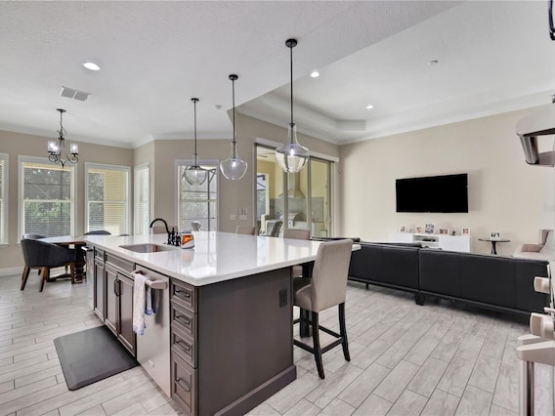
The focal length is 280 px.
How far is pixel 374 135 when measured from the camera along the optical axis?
23.3ft

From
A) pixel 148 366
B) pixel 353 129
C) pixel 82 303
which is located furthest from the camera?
pixel 353 129

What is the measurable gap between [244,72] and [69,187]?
499 centimetres

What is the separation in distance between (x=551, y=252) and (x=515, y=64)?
2798 millimetres

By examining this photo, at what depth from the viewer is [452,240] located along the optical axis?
564 cm

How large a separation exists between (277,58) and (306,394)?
300 centimetres

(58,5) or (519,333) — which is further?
(519,333)

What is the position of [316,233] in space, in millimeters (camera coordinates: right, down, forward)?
(1011, 691, 7400)

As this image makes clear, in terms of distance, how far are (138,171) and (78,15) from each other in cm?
466

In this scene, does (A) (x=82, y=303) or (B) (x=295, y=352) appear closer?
(B) (x=295, y=352)

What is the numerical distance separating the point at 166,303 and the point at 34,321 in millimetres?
2491

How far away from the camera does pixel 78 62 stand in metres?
2.82

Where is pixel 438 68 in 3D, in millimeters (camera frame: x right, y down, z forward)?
(2477, -2155, 4385)

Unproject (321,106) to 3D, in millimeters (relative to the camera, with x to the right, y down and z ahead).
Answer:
(931, -2149, 5911)

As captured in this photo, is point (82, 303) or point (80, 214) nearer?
point (82, 303)

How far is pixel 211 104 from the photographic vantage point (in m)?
4.14

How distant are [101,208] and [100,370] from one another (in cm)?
503

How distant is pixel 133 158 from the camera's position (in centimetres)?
661

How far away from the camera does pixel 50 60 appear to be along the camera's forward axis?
276 centimetres

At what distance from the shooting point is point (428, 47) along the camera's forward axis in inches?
148

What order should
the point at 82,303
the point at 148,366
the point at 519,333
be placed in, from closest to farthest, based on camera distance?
the point at 148,366, the point at 519,333, the point at 82,303

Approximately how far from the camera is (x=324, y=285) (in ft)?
6.96

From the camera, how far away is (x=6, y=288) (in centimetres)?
421
